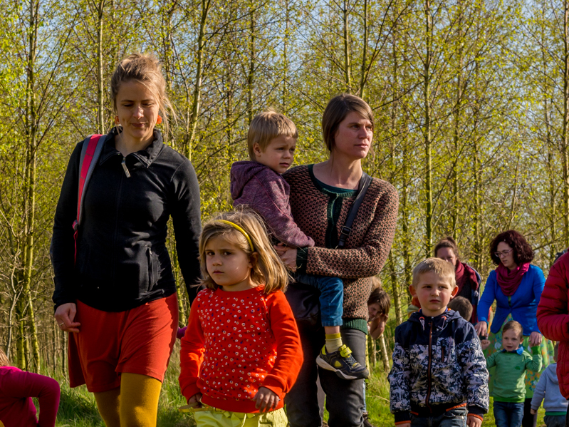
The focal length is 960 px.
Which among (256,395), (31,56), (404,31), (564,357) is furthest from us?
(404,31)

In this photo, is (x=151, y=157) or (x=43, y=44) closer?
(x=151, y=157)

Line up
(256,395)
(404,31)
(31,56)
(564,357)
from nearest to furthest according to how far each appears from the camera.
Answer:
(256,395) < (564,357) < (31,56) < (404,31)

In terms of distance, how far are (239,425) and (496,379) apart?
4889 millimetres

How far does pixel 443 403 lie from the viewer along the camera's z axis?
607 centimetres

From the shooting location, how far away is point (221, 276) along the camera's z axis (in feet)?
15.2

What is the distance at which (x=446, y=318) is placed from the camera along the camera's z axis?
6.40 meters

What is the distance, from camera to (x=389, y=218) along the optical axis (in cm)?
572

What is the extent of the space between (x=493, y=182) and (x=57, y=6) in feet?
44.8

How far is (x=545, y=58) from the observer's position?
898 inches

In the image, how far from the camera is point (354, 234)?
5.59m

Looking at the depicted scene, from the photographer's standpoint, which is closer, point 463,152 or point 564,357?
point 564,357

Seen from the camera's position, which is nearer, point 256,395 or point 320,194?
point 256,395

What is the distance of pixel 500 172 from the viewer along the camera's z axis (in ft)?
83.0

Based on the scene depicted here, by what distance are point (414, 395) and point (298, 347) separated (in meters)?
1.77

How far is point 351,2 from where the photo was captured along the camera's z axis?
19.3 metres

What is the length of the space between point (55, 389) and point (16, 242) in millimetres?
13830

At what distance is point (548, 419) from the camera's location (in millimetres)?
8494

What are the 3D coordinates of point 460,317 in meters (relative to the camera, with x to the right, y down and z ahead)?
(1.15, 0.69, 6.42)

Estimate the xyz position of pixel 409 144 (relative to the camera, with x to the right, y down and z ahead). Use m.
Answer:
(2.59, -1.43, 20.76)

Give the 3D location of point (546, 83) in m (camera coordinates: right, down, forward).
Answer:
(5.92, -2.92, 22.85)

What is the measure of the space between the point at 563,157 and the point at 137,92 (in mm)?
18499

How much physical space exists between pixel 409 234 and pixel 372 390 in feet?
24.4
